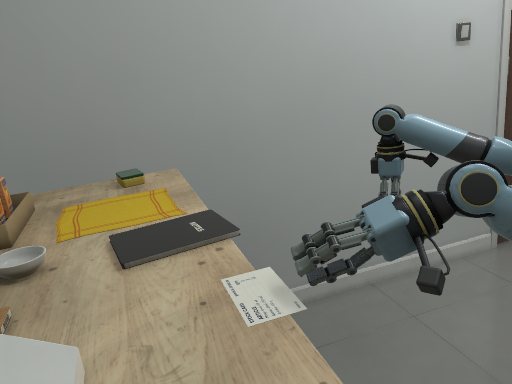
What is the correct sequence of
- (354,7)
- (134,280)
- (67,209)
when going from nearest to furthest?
(134,280) < (67,209) < (354,7)

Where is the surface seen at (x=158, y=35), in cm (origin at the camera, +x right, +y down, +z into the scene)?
(-38.1, -61.2, 161.6)

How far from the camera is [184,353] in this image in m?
0.445

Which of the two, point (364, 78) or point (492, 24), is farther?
point (492, 24)

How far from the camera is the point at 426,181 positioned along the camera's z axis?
2.213 meters

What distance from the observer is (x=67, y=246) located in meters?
0.788

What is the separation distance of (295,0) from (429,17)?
27.64 inches

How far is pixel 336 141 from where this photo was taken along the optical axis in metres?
1.980

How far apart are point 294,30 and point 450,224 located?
1401 millimetres

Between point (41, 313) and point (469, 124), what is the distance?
7.388ft

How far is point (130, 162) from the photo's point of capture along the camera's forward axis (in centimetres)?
169.7

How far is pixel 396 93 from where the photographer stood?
6.639 feet

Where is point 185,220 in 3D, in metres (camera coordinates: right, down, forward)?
(-0.140, 0.057, 0.820)

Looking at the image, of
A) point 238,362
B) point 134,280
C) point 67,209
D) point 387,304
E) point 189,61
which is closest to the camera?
point 238,362

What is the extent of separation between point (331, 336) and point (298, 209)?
0.598 metres

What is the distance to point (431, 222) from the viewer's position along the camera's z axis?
497 millimetres

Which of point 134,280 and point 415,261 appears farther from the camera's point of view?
point 415,261

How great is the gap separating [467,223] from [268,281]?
2.171m

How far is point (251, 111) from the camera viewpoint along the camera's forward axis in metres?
1.810

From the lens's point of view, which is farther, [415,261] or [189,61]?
[415,261]

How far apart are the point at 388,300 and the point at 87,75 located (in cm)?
171.3

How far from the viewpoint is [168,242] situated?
0.720 metres

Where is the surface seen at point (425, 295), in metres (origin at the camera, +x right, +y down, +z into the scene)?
(0.854, 0.522, 2.082)
